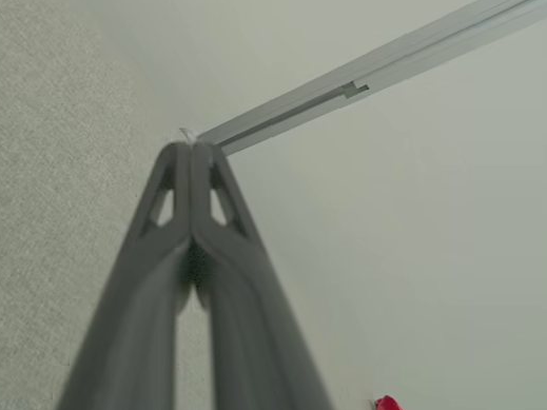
Q1. ok so the spot at x=199, y=40 and the spot at x=445, y=236, which one is further away from the camera in this shot
A1. spot at x=445, y=236

Q2. Camera-to-spot at x=74, y=124 range? Report lengths in metres. Roughly is fine. Digits only.
A2. 0.30

Q3. Work out how far the spot at x=313, y=209 is from the camera's viewpoint. Report lengths in metres. Roughly is fine. Digits only.
A3. 0.89

